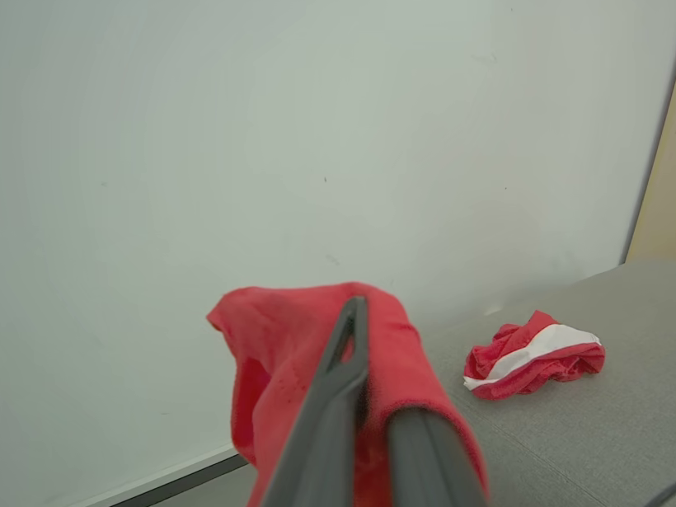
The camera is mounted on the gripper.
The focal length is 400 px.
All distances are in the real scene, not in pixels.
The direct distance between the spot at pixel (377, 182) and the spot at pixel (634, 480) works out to 65.1 cm.
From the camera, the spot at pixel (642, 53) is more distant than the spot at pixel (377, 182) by 37.5 cm.
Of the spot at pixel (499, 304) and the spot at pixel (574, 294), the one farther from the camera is the spot at pixel (499, 304).
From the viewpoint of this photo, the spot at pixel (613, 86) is 119.9 cm away.
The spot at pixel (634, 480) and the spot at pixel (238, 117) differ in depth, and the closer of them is the spot at pixel (634, 480).
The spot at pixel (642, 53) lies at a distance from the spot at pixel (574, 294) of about 94.4 cm.
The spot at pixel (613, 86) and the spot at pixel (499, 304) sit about 76.5 cm from each other.
